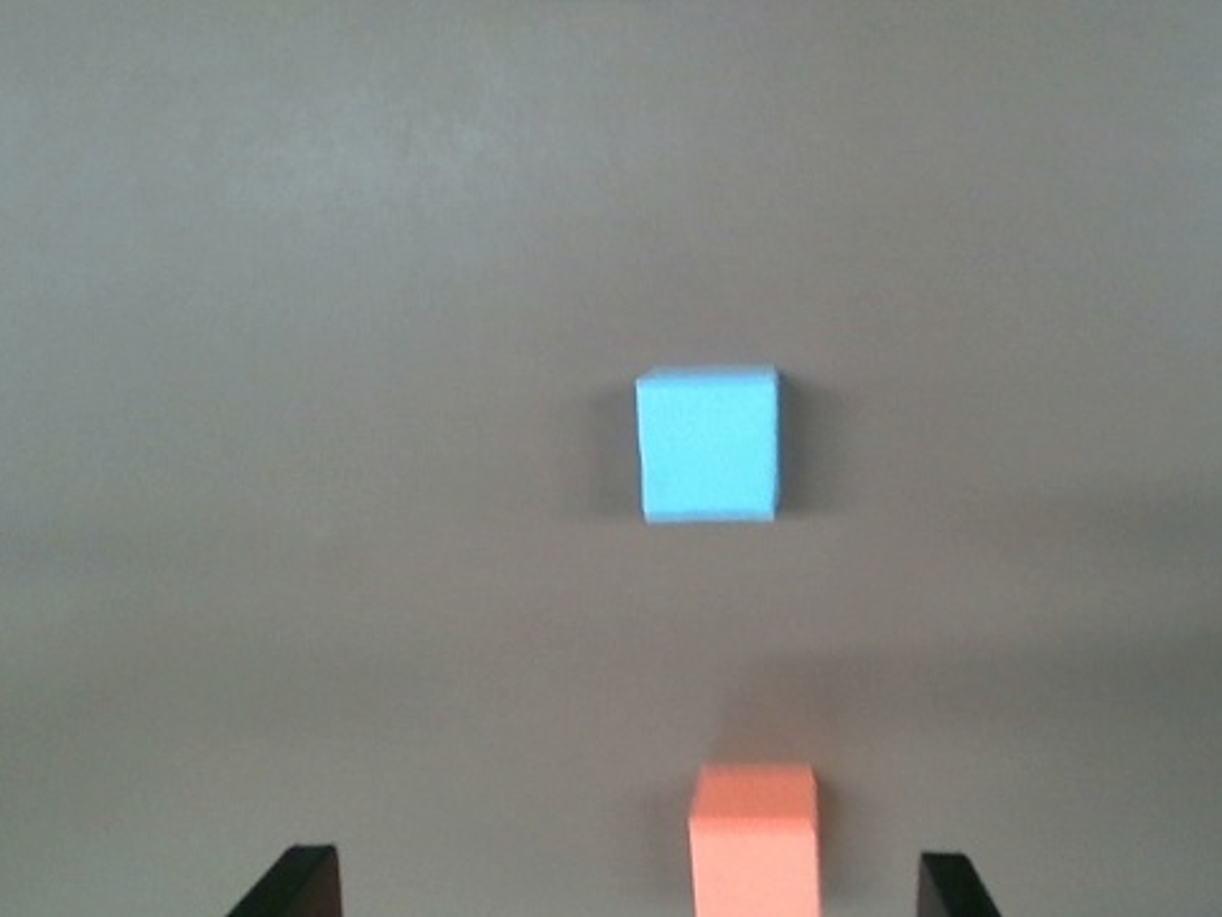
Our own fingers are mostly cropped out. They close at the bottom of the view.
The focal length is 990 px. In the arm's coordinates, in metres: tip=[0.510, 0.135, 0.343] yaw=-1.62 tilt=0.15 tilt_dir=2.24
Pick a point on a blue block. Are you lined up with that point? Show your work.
Blue block: pixel (706, 421)
Going straight down, the gripper lands at: (743, 514)
Error right in the image: about -0.016 m
Error up in the image: about 0.042 m
Image right, in the arm's axes = (cos(yaw), sin(yaw)) = (cos(-1.62), sin(-1.62)) = (-0.049, -0.999)
Image up, in the arm's axes = (-sin(yaw), cos(yaw)) = (0.999, -0.049)
Move = error right * image right + error up * image up = -0.016 * (-0.049, -0.999) + 0.042 * (0.999, -0.049) = (0.043, 0.014) m
New position = tip + move = (0.510, 0.135) + (0.043, 0.014) = (0.553, 0.149) m
Length of the move = sqrt(0.043^2 + 0.014^2) = 0.045 m
Lined up (within 0.02 m)? 0.045 >= 0.02, so no
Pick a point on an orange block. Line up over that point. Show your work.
Orange block: pixel (752, 824)
Going straight down, the gripper lands at: (743, 514)
Error right in the image: about 0.005 m
Error up in the image: about -0.155 m
Image right, in the arm's axes = (cos(yaw), sin(yaw)) = (cos(-1.62), sin(-1.62)) = (-0.049, -0.999)
Image up, in the arm's axes = (-sin(yaw), cos(yaw)) = (0.999, -0.049)
Move = error right * image right + error up * image up = 0.005 * (-0.049, -0.999) + (-0.155) * (0.999, -0.049) = (-0.155, 0.003) m
New position = tip + move = (0.510, 0.135) + (-0.155, 0.003) = (0.355, 0.138) m
Length of the move = sqrt((-0.155)^2 + 0.003^2) = 0.155 m
Lined up before the move (within 0.02 m)? 0.155 >= 0.02, so no
